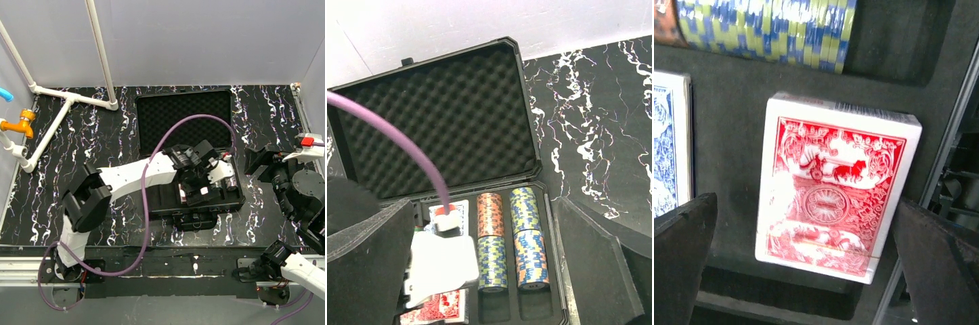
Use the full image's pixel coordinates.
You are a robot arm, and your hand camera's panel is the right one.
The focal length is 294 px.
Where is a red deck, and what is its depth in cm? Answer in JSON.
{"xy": [837, 183], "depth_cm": 13.6}
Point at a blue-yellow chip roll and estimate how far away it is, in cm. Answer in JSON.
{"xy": [770, 30], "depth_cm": 11.0}
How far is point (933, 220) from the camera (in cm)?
10.5
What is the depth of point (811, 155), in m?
0.13
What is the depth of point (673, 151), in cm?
14.9
